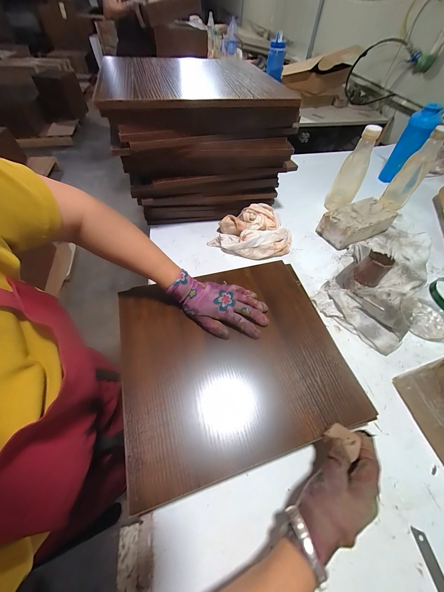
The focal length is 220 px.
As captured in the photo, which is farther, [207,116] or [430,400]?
[207,116]

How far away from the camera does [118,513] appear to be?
794 millimetres

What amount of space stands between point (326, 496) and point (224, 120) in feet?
1.98

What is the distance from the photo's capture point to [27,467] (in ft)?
0.57

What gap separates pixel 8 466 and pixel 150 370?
207 mm

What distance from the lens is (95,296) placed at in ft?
5.46

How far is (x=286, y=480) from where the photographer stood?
325 mm

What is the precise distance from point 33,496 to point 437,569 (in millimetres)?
491

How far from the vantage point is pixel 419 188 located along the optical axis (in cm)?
82.5

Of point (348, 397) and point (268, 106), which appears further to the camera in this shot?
point (268, 106)

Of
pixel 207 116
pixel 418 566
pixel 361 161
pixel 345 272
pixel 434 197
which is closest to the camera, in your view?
pixel 418 566

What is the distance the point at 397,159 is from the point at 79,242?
1.07 meters

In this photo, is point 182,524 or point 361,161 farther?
point 361,161

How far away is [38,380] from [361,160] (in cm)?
82.5

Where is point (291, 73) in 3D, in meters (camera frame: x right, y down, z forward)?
(0.407, -1.306, 1.265)

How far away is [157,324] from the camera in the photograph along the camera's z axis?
411 millimetres

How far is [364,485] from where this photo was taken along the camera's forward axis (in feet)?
0.82

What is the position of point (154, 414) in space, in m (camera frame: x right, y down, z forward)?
(-0.102, 0.178, 0.323)

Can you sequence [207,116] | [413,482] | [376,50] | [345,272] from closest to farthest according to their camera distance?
[413,482], [207,116], [345,272], [376,50]

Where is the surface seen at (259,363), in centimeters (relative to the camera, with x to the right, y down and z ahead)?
(6.6, 11.8, 37.6)

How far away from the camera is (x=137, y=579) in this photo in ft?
0.89

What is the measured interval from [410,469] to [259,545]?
0.26 meters

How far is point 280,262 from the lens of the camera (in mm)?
524
